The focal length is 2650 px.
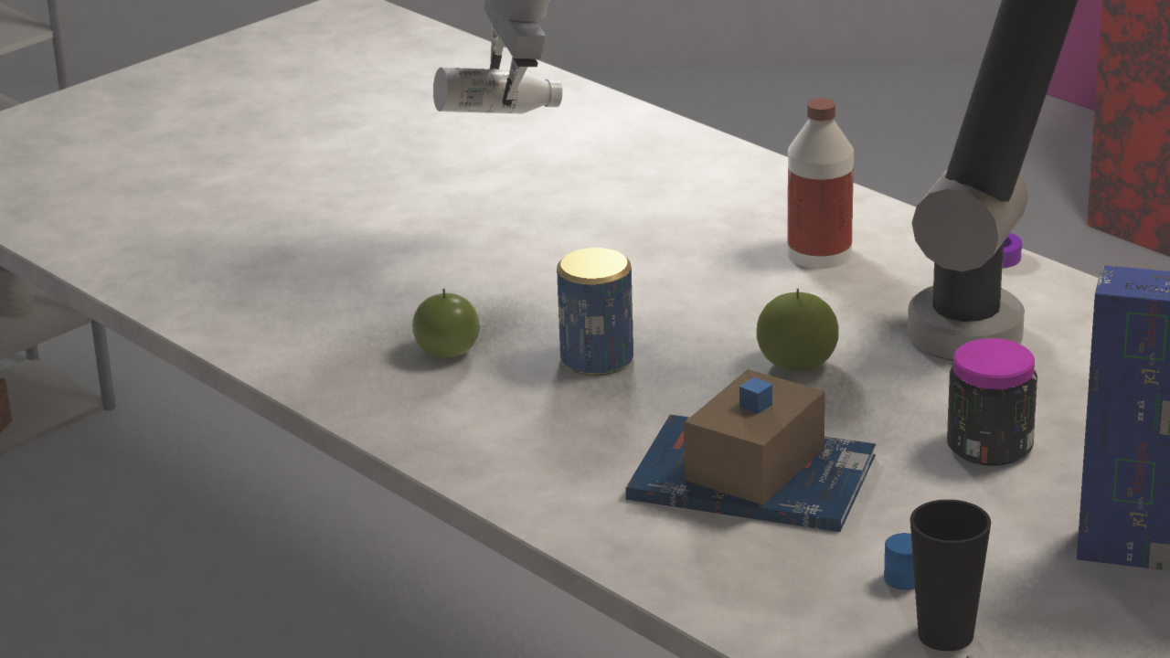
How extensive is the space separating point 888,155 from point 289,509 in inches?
60.02

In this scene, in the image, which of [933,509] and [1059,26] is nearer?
[933,509]

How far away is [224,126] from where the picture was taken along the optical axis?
126.69 inches

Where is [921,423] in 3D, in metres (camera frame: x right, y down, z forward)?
(0.324, 0.091, 2.546)

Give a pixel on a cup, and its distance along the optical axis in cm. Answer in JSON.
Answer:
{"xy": [948, 570], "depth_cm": 217.0}

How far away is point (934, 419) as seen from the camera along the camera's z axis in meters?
2.552

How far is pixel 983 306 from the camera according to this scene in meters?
2.646

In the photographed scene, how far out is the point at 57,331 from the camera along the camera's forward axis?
4011mm

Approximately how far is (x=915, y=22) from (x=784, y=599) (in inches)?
120.47

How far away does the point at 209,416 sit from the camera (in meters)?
4.099

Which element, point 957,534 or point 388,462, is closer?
point 957,534

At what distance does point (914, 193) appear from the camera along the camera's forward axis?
4.718 m

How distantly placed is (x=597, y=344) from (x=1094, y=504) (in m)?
0.558

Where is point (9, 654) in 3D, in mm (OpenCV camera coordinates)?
(-773, 438, 3554)

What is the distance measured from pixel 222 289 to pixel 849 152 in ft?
2.248

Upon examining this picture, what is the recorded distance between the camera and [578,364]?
2643 mm

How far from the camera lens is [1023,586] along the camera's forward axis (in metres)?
2.298

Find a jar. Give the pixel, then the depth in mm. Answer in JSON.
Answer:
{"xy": [992, 401], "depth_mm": 2435}

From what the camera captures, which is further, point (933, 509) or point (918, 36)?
point (918, 36)
